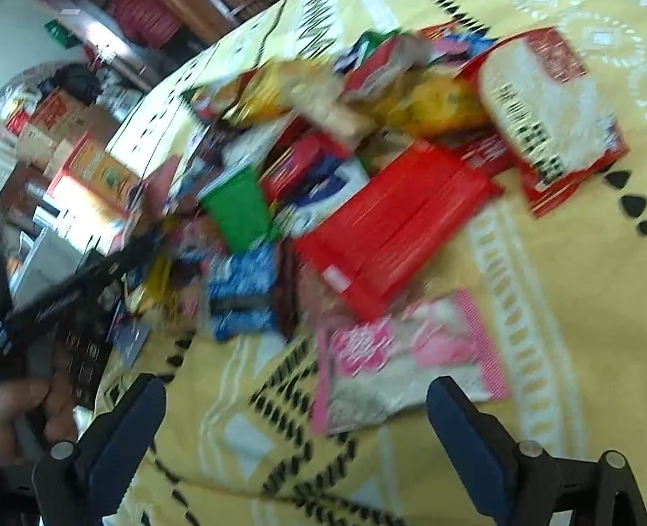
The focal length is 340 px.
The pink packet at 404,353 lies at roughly 13.6 centimeters from the camera.
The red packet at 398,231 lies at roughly 16.7 centimeters from the camera.
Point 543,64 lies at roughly 13.3 centimeters from the camera.
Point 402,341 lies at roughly 13.9 centimeters from the camera.
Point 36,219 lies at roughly 137.4 centimeters from the camera.
